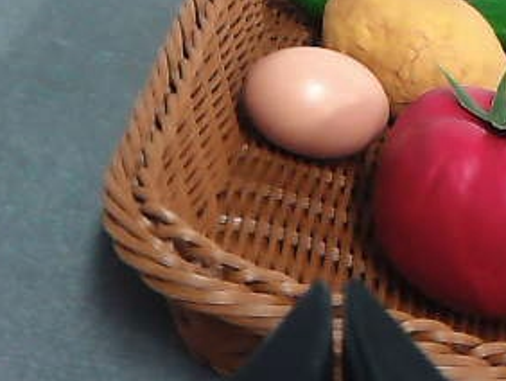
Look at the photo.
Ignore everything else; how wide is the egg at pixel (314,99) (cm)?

6cm

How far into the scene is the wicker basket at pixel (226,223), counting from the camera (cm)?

29cm

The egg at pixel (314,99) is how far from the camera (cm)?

31cm

